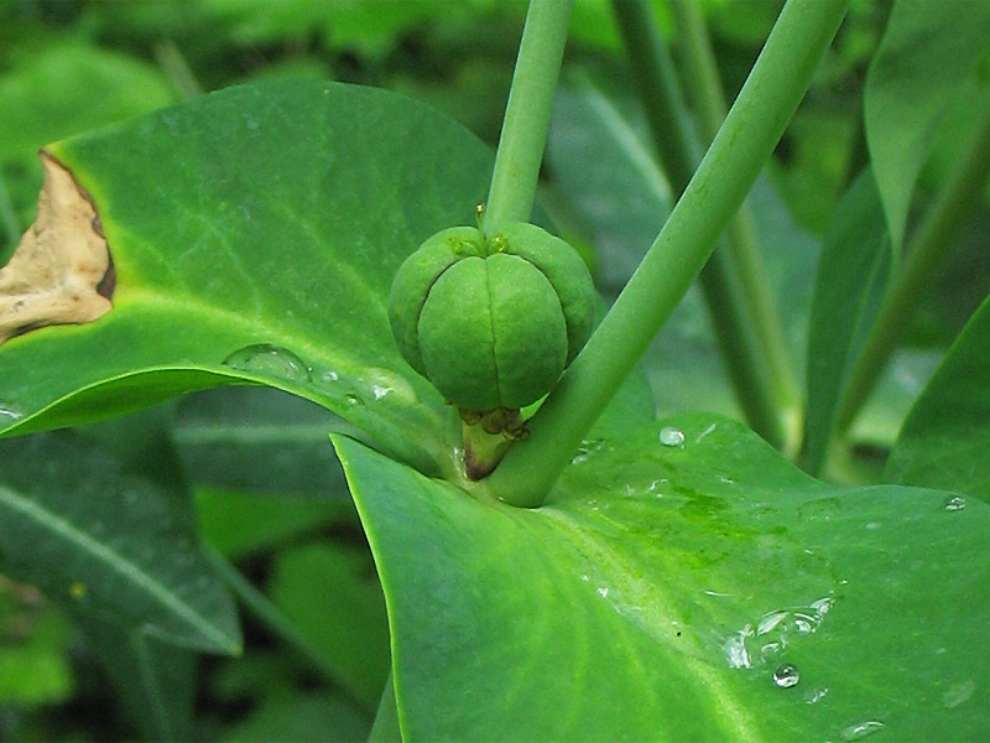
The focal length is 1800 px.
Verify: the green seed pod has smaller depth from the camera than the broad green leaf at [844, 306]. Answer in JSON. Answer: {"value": true}
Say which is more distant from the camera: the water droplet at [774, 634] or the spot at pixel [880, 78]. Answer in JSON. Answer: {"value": "spot at pixel [880, 78]"}
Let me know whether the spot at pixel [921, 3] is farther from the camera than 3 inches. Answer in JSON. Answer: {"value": true}
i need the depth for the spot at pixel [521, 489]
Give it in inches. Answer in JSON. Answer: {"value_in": 4.6}
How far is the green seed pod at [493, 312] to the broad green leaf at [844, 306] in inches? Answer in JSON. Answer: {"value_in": 2.3}
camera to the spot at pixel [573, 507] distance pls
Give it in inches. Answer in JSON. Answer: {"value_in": 4.7}
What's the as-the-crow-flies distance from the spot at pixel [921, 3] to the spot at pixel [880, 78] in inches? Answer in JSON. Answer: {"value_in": 0.3}
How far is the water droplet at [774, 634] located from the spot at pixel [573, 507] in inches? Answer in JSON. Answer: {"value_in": 0.7}
